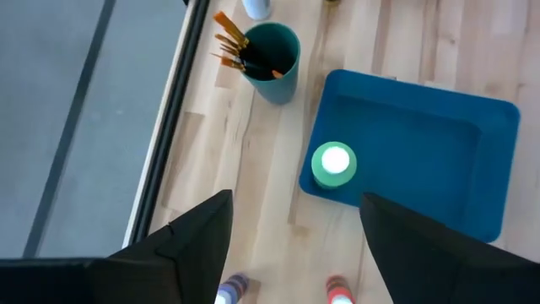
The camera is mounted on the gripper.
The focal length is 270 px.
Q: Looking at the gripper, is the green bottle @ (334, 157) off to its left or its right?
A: right
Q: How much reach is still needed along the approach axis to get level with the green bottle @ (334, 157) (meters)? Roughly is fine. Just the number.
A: 0.16
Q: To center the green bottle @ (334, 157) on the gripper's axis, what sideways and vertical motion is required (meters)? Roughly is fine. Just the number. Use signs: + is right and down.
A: 0.05, 0.04
